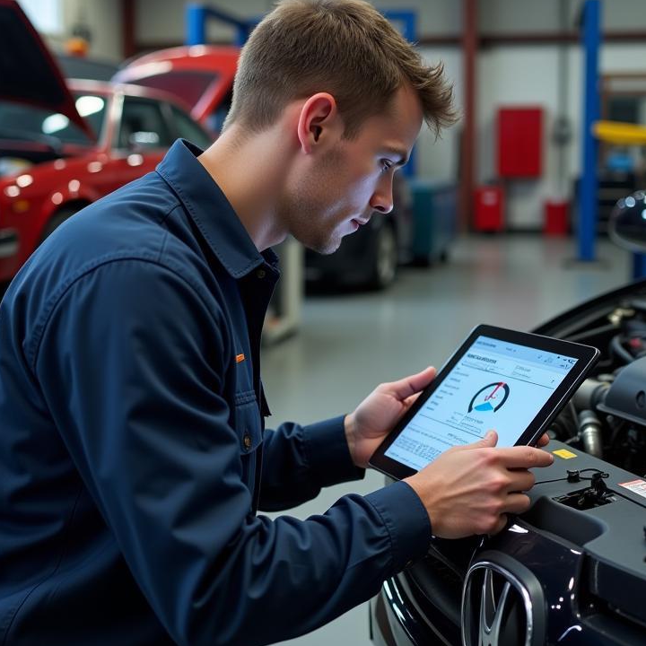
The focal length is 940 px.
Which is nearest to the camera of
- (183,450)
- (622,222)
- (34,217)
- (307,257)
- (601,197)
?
(183,450)

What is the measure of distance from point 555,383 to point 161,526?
61 cm

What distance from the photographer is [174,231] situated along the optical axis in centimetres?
111

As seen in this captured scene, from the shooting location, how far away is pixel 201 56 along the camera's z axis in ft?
24.5

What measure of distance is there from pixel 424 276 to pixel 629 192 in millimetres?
5663

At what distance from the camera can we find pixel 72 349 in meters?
0.97

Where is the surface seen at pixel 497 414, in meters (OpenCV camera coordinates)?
(0.25, 0.13, 1.33)

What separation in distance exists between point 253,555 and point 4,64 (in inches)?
140

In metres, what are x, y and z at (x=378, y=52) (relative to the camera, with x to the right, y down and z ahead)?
(0.07, -0.34, 1.19)

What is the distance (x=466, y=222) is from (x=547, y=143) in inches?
75.8

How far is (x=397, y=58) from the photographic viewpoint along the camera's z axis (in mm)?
1213

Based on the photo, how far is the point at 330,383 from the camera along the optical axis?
5050 millimetres

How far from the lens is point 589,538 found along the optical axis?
1.10 meters

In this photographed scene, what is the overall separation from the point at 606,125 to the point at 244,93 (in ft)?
26.3

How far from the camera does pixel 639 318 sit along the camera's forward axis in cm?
222

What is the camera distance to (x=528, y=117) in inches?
610

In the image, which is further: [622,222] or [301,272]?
[301,272]

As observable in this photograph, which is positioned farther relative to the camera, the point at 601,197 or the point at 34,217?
the point at 601,197

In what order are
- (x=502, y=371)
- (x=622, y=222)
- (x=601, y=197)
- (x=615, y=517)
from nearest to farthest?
(x=615, y=517)
(x=502, y=371)
(x=622, y=222)
(x=601, y=197)

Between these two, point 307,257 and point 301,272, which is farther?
point 307,257

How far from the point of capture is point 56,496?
1.08 meters

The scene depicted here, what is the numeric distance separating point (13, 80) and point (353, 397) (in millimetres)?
2168

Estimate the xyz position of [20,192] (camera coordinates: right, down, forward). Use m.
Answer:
(-1.49, -0.64, 4.65)
